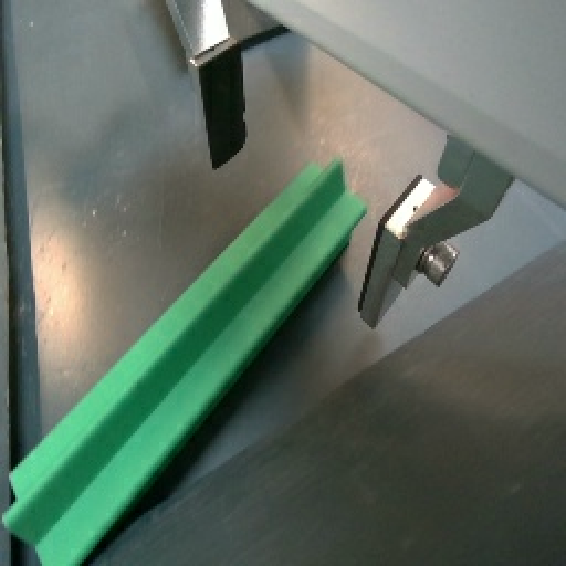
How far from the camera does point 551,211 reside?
0.574 feet

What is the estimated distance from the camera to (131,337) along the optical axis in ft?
0.514

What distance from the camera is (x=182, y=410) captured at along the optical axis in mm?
120

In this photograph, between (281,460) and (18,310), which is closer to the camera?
(281,460)

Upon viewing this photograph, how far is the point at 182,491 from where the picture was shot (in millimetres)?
117

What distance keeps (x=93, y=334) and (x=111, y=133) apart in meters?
0.114

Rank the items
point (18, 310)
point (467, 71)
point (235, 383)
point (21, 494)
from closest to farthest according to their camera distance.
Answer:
point (467, 71)
point (21, 494)
point (235, 383)
point (18, 310)

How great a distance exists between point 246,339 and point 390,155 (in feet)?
0.413

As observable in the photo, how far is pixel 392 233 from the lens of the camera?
0.111 m

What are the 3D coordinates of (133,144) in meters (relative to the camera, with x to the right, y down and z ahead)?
(-0.090, -0.065, 0.217)

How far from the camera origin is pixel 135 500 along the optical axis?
113 mm

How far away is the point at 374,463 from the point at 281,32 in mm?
251

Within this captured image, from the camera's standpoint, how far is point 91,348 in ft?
0.509

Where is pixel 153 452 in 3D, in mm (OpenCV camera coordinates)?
(-41, 42, 114)

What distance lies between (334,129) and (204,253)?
10.1 centimetres

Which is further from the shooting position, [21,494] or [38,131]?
[38,131]

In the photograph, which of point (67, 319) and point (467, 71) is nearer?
point (467, 71)

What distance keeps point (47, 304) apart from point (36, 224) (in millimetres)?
46

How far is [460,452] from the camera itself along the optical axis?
0.264 feet

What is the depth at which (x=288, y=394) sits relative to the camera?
0.141m

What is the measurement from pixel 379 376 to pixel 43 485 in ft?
0.378

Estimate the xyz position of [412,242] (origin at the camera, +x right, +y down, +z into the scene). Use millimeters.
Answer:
(43, -10, 110)

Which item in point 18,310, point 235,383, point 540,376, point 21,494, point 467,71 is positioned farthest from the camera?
point 18,310
